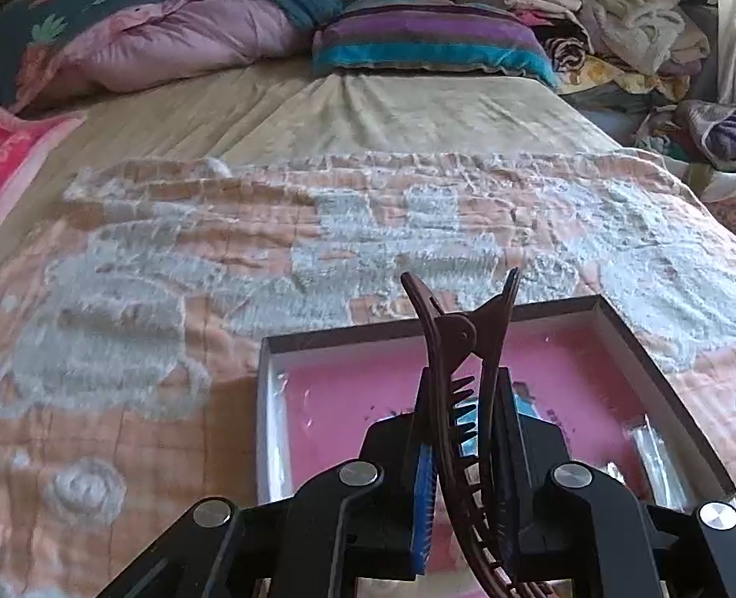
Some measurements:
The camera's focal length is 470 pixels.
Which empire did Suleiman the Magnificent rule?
Suleiman the Magnificent ruled the Ottoman Empire.
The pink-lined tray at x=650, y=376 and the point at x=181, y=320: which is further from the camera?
the point at x=181, y=320
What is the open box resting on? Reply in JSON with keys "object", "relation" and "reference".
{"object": "open box", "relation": "on", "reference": "peach and white bed cover"}
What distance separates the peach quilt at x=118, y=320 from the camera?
about 426 mm
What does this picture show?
A black gripper holds a dark brown toothed hair clip above an open, pink-lined box on a bed with a peach and white cover.
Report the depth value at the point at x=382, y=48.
about 1007 mm
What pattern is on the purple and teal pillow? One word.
Stripes
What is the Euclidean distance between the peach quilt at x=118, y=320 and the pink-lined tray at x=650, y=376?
about 488 mm
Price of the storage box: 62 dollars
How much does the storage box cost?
The storage box costs 62 dollars.
